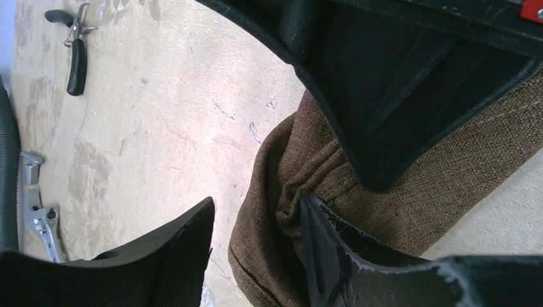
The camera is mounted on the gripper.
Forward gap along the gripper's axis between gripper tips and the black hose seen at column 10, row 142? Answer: 19.5 cm.
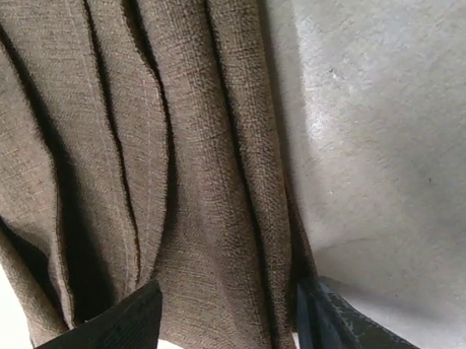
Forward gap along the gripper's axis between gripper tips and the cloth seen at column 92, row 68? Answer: 5.2 cm.
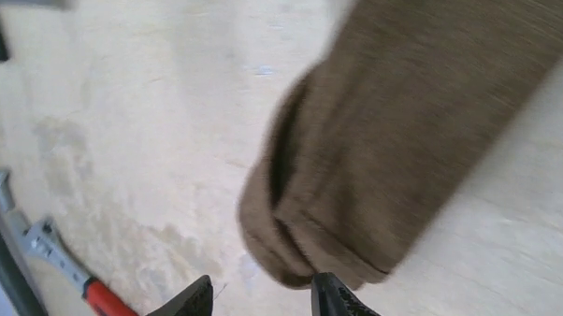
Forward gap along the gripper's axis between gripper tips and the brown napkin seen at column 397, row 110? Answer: 5.6 cm.
